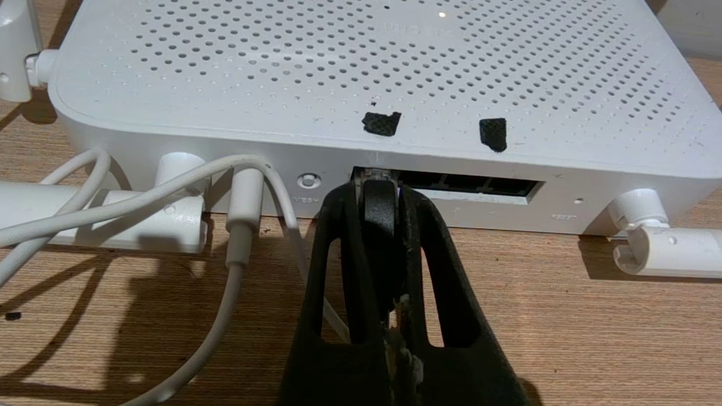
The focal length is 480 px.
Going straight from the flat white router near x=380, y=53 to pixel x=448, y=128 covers 0.032 m.
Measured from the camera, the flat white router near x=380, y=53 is 0.145 m away.
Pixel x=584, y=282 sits 0.157 m from the camera.
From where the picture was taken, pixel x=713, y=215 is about 0.185 m away.
